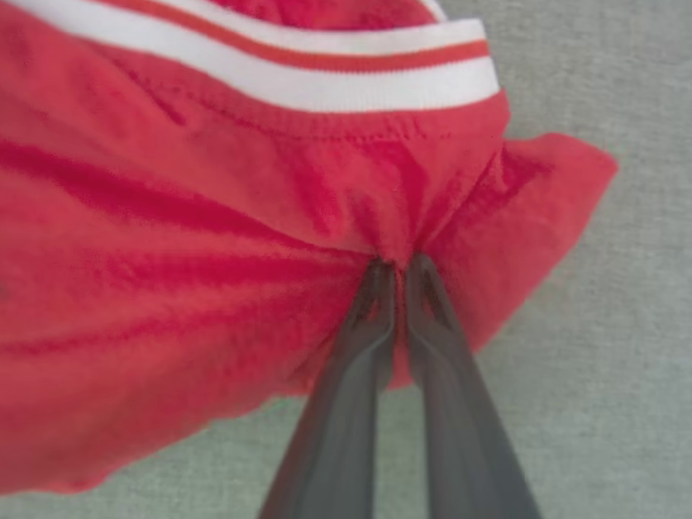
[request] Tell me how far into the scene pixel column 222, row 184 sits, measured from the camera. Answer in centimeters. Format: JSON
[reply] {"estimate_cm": 11.2}
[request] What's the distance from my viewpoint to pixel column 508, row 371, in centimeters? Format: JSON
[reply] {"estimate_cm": 11.5}
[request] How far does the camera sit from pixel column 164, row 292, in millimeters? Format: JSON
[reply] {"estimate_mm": 110}
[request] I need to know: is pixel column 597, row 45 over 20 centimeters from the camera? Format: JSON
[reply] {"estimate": false}
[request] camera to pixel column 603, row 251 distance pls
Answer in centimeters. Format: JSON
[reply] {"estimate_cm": 10.9}
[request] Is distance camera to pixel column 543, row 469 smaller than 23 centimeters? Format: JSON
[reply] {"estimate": true}
